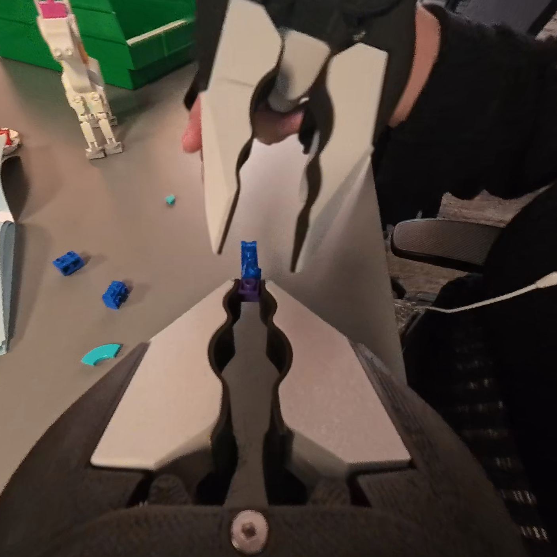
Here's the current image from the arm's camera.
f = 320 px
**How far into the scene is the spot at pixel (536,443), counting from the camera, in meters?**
About 0.159 meters.

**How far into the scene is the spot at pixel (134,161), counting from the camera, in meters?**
About 0.320 meters.

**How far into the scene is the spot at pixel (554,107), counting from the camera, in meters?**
About 0.269 meters.

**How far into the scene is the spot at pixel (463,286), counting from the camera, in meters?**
About 0.296 meters.

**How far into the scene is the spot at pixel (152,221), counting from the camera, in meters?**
About 0.261 meters.

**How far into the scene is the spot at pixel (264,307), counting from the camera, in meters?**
About 0.126 meters.

